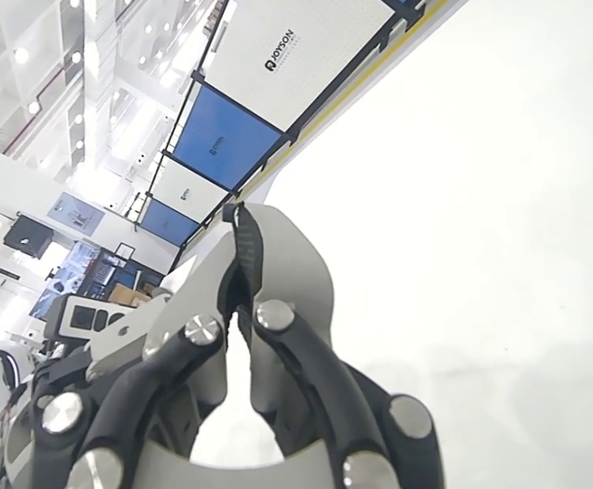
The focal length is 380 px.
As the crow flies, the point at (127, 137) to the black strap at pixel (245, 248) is 6.72 metres.
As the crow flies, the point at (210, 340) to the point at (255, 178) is 3.75 metres.
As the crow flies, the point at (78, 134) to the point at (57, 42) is 1.44 metres.
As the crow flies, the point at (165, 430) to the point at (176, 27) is 7.23 metres.
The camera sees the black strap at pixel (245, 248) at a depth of 0.11 metres.
